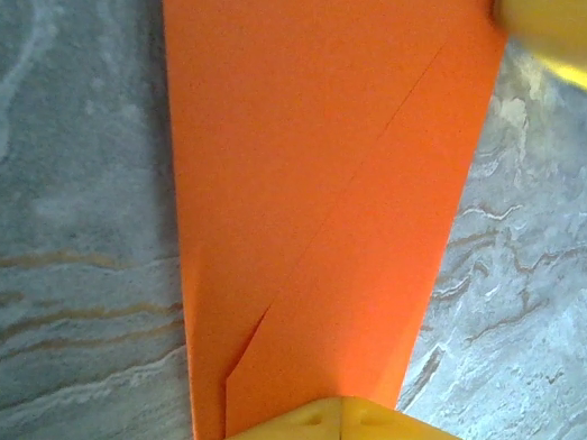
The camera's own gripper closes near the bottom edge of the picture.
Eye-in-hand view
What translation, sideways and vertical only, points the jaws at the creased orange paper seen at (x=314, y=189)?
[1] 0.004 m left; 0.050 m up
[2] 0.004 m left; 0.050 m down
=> [1] 0.004 m left; 0.050 m up
